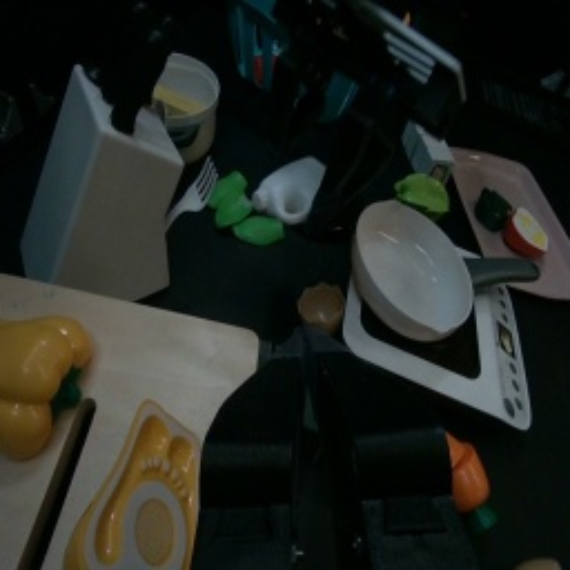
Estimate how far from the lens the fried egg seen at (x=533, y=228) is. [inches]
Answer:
16.9 inches
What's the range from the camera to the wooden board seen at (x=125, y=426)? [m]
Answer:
0.166 meters
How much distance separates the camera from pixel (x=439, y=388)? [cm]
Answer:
29.2 centimeters
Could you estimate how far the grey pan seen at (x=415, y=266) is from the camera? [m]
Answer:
0.334 meters
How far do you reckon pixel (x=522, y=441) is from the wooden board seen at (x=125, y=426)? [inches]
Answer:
13.3 inches
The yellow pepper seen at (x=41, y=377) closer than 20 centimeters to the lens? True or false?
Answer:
true
